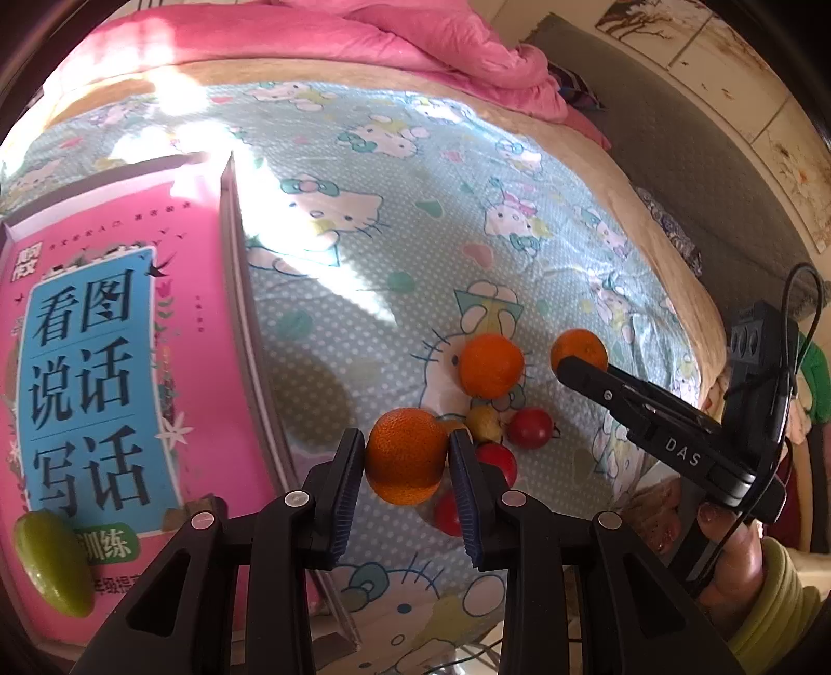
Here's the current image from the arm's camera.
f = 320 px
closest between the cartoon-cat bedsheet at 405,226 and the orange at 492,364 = orange
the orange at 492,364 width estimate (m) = 0.042
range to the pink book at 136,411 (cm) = 11.1
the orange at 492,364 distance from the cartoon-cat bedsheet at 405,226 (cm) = 13.3
